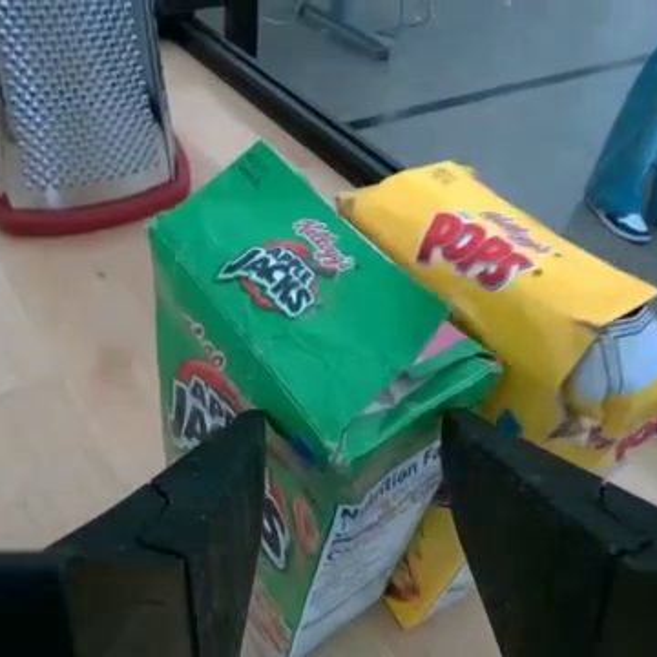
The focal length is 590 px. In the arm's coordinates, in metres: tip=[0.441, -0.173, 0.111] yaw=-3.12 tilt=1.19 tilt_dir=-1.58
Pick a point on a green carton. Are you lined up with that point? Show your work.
Green carton: at (305, 336)
Going straight down, the gripper lands at: (350, 432)
Gap right in the picture ≈ -0.009 m
Gap up in the picture ≈ 0.011 m
Picture right, in the arm's axes = (cos(yaw), sin(yaw)) = (cos(-3.12), sin(-3.12)) = (-1.000, -0.022)
Picture up, in the arm's axes = (-sin(yaw), cos(yaw)) = (0.022, -1.000)
Move = gap right × picture right + gap up × picture up = -0.009 × (-1.000, -0.022) + 0.011 × (0.022, -1.000) = (0.009, -0.011) m
Goal = tip + move = (0.441, -0.173) + (0.009, -0.011) = (0.450, -0.184) m
Distance to move = √(0.009² + (-0.011)²) = 0.014 m
Lined up (within 0.02 m)? 0.014 < 0.02, so yes
